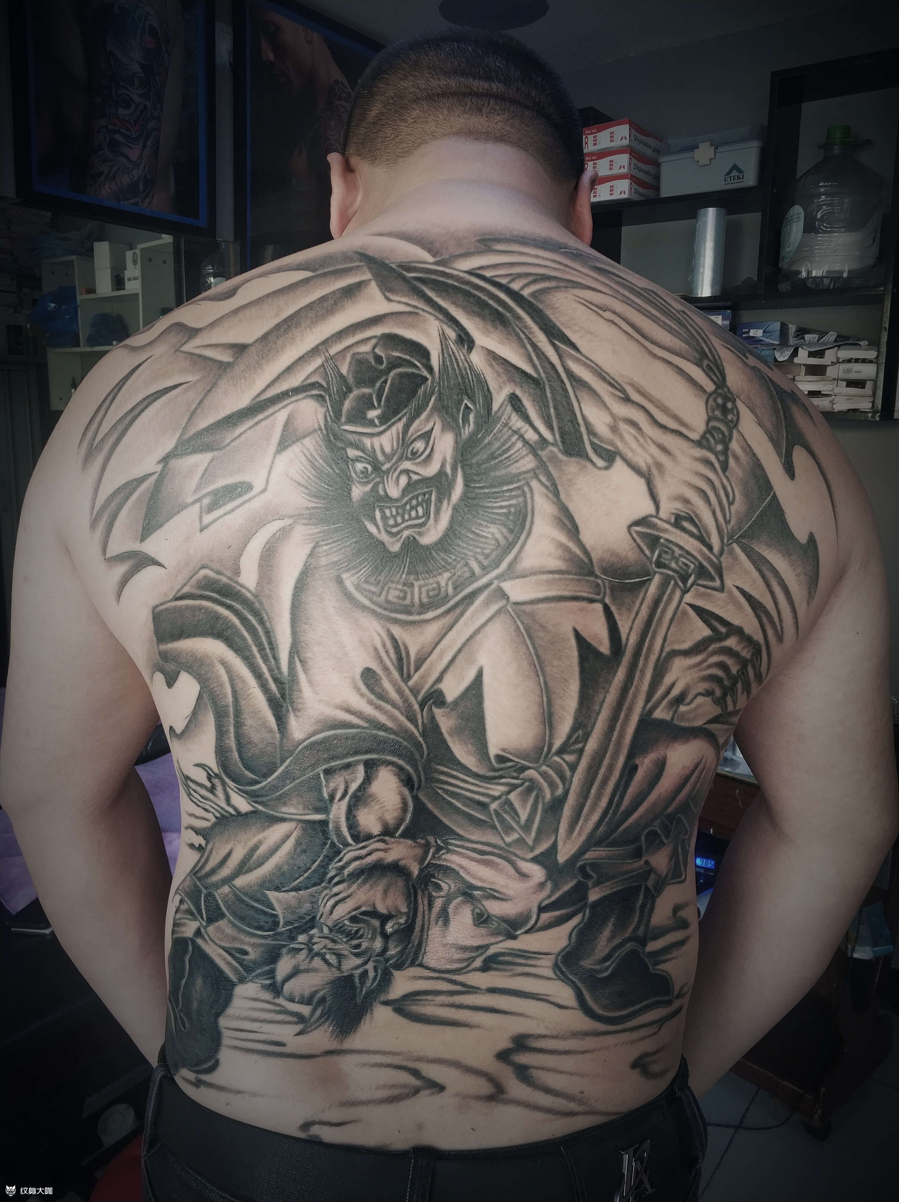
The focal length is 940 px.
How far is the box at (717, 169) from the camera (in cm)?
212.7
